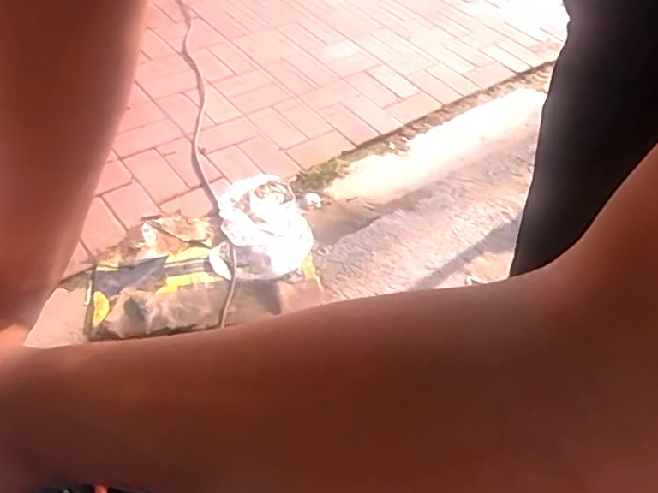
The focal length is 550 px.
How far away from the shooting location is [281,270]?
1.208 metres

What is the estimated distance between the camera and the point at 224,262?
1238 mm

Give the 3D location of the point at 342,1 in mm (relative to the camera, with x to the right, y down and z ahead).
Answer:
(52, -953, 2140)

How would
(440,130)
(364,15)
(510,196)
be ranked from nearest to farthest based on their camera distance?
(510,196) → (440,130) → (364,15)

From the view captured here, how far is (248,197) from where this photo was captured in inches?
54.21

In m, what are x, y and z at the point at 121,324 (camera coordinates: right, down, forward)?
(-0.413, 0.156, 1.095)

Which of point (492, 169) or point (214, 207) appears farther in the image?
point (492, 169)

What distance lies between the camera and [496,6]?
228.1cm

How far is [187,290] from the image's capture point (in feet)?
3.859

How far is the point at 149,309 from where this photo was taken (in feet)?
3.690

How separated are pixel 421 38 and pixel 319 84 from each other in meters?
0.536

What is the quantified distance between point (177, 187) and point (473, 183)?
785 mm

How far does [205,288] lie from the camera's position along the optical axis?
118.6 cm

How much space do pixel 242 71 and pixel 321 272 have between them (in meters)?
0.865

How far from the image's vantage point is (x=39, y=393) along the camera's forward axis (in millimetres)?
257

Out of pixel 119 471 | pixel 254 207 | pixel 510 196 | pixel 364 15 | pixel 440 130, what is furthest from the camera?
pixel 364 15

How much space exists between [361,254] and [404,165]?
38.7cm

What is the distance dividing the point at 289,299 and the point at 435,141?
0.761 meters

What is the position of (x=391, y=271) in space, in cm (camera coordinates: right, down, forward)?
(14.4, 5.8, 126.4)

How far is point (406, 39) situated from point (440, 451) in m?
2.094

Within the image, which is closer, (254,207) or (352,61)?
(254,207)

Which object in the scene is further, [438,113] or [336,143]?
[438,113]

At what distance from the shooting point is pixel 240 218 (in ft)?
4.317
